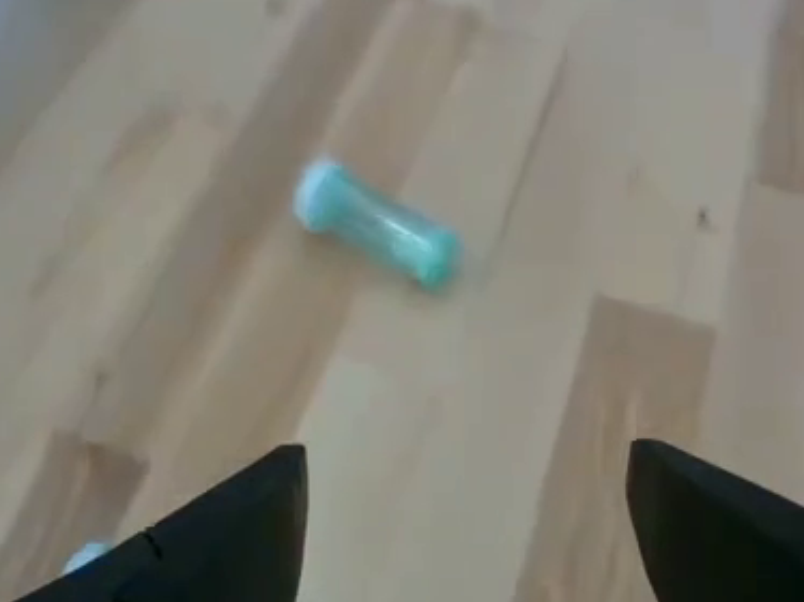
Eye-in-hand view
To reach the teal-green medicine bottle, the hand has to go left.
The forward offset of the teal-green medicine bottle from the gripper's fingertips along the gripper's axis is 18 centimeters.
